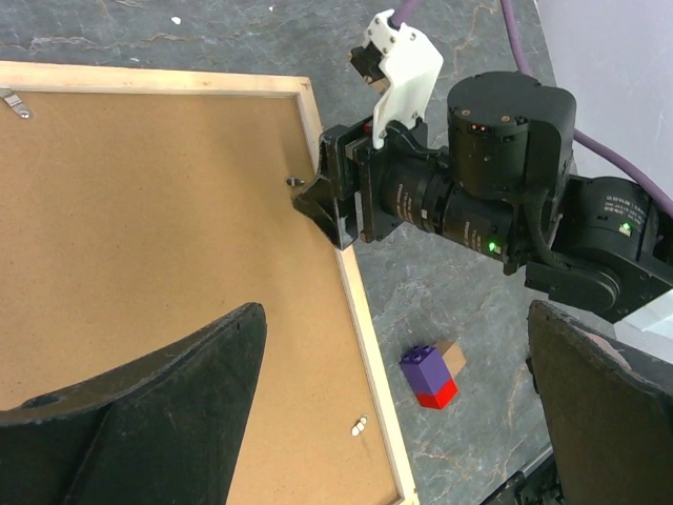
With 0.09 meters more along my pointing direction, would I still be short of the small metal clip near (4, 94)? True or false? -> True.
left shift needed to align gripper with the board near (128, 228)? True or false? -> True.
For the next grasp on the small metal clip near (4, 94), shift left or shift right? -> left
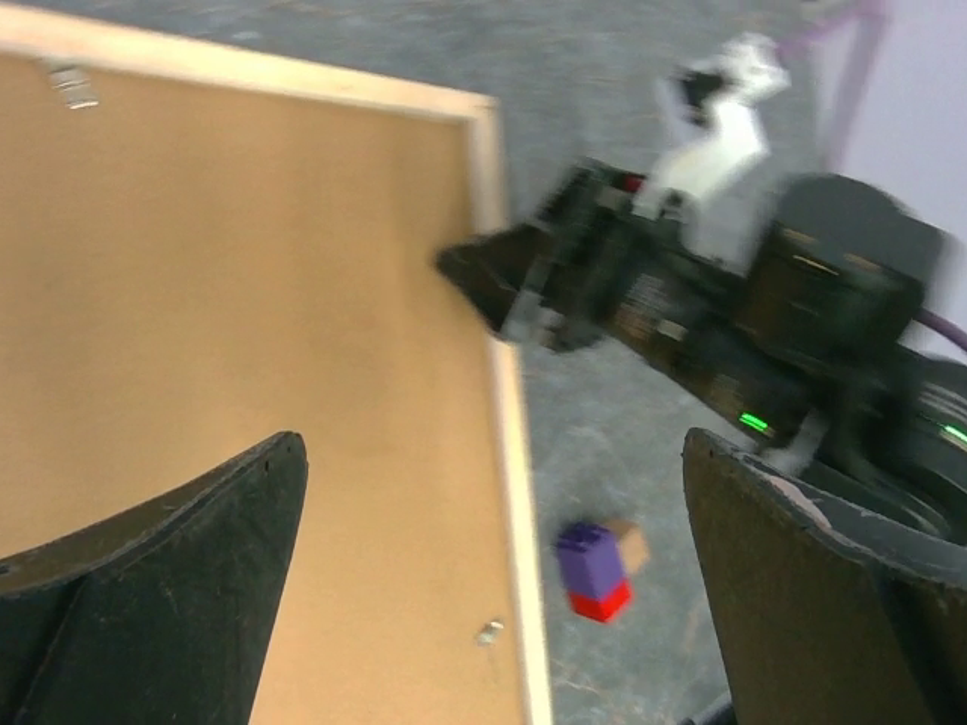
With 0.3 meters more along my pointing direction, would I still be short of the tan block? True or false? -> False.
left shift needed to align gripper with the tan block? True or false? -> False.
